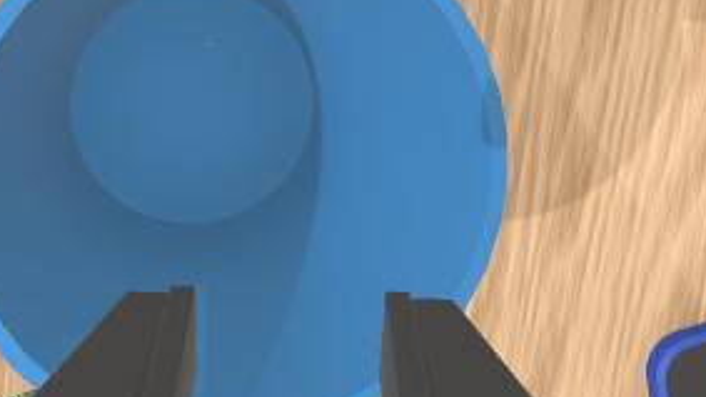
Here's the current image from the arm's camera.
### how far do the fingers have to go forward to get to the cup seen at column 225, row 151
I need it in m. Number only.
0.127

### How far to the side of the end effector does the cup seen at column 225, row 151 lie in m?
0.018 left

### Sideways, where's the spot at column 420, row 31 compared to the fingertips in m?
0.022 right

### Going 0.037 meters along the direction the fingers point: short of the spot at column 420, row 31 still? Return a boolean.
True

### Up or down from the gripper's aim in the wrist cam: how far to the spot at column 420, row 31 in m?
0.005 up

